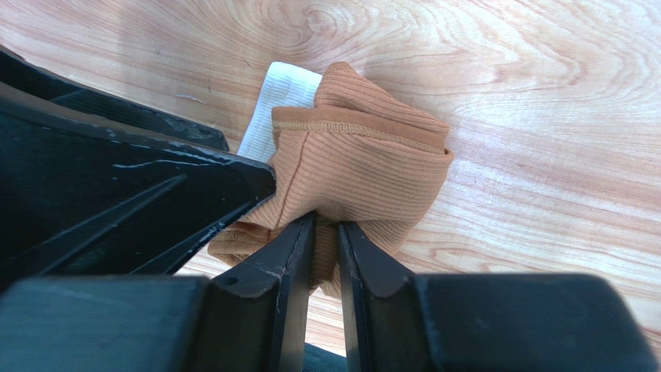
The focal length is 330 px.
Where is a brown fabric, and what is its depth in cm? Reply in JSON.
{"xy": [365, 155], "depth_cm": 11.5}
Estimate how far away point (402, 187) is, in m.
0.123
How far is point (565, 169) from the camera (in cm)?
14.1
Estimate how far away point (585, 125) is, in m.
0.136
